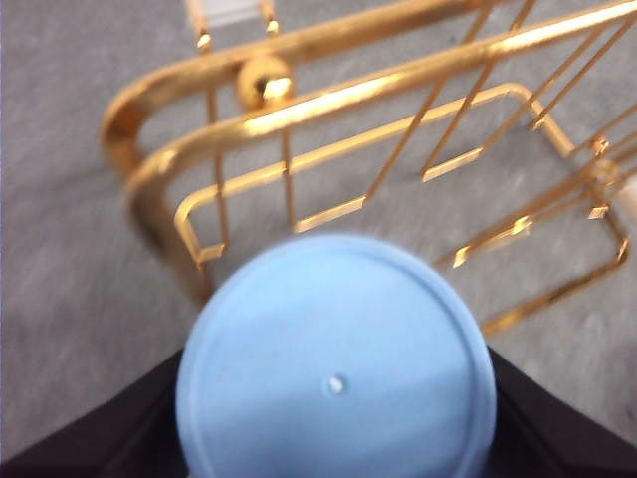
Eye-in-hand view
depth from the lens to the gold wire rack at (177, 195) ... 0.25 meters.
